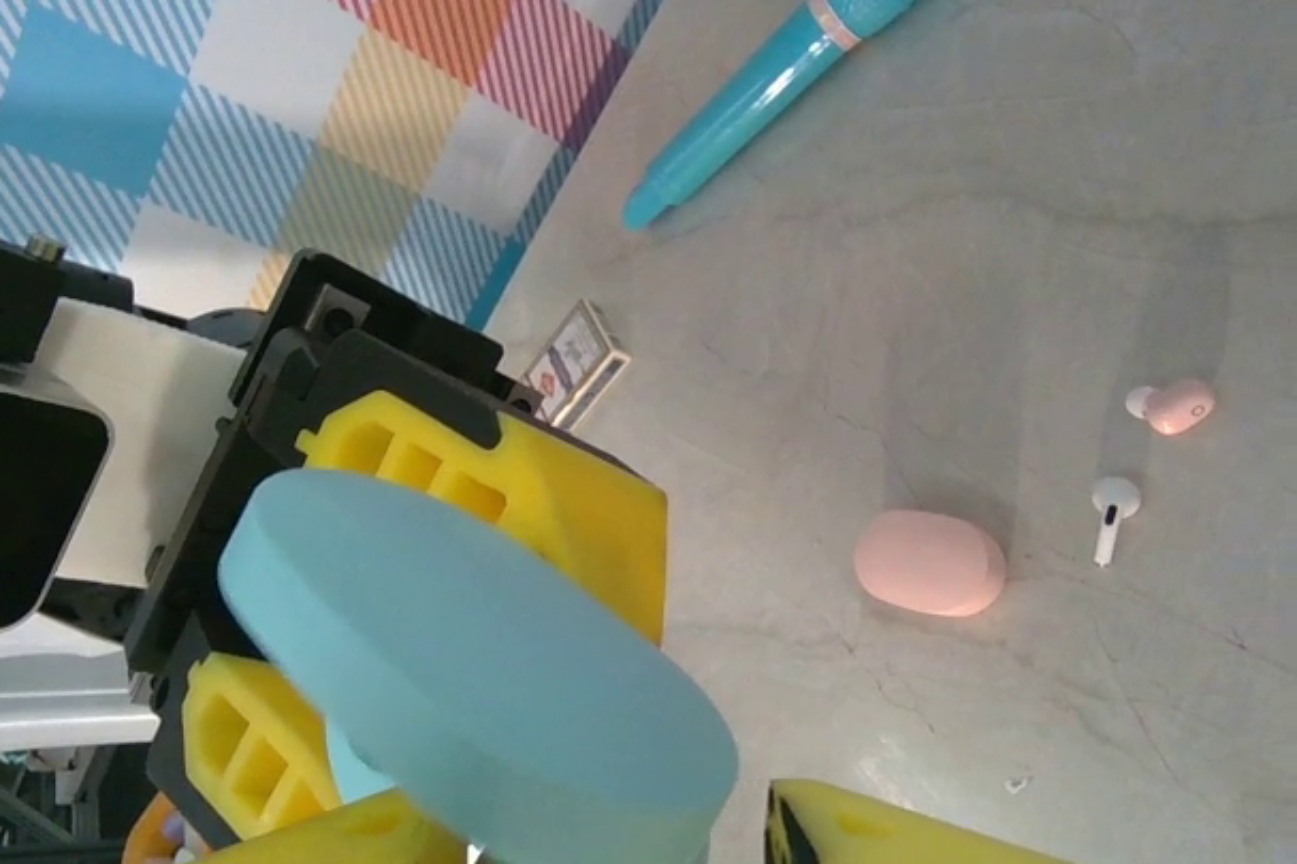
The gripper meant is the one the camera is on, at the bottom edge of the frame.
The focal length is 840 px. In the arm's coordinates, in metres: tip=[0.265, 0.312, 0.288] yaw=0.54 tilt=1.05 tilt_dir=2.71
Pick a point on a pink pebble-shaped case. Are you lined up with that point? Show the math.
Pink pebble-shaped case: at (924, 562)
Spot straight below the gripper: (1200, 801)
Gap right in the picture: about -0.072 m
Gap up in the picture: about 0.093 m
Picture right, in the arm's axes = (cos(yaw), sin(yaw)) = (cos(0.54), sin(0.54)) = (0.858, 0.514)
Picture up, in the arm's axes = (-sin(yaw), cos(yaw)) = (-0.514, 0.858)
Move = gap right * picture right + gap up * picture up = -0.072 * (0.858, 0.514) + 0.093 * (-0.514, 0.858) = (-0.110, 0.043) m
Target = tip + move = (0.265, 0.312) + (-0.110, 0.043) = (0.155, 0.355) m
Length of the move = sqrt((-0.110)^2 + 0.043^2) = 0.118 m
Lined up (within 0.02 m)? 0.118 >= 0.02, so no
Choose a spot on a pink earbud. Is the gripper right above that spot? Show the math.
Pink earbud: at (1185, 402)
Spot straight below the gripper: (1200, 801)
Gap right in the picture: about 0.026 m
Gap up in the picture: about 0.133 m
Picture right, in the arm's axes = (cos(yaw), sin(yaw)) = (cos(0.54), sin(0.54)) = (0.858, 0.514)
Picture up, in the arm's axes = (-sin(yaw), cos(yaw)) = (-0.514, 0.858)
Move = gap right * picture right + gap up * picture up = 0.026 * (0.858, 0.514) + 0.133 * (-0.514, 0.858) = (-0.046, 0.127) m
Target = tip + move = (0.265, 0.312) + (-0.046, 0.127) = (0.219, 0.439) m
Length of the move = sqrt((-0.046)^2 + 0.127^2) = 0.135 m
Lined up (within 0.02 m)? 0.135 >= 0.02, so no
